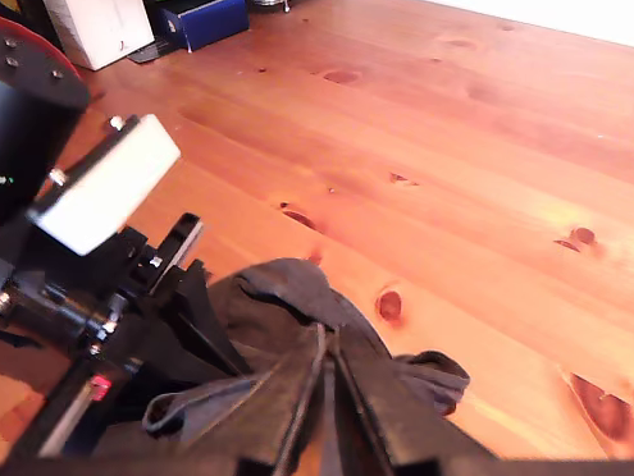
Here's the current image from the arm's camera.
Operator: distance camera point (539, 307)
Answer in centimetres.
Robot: 37.1 cm
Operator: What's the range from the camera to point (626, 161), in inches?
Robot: 18.6 in
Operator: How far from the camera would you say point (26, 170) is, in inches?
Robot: 10.2 in
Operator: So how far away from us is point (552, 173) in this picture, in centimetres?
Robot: 47.0 cm
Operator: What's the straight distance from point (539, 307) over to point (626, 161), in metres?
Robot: 0.184 m
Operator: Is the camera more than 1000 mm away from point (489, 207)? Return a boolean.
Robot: false
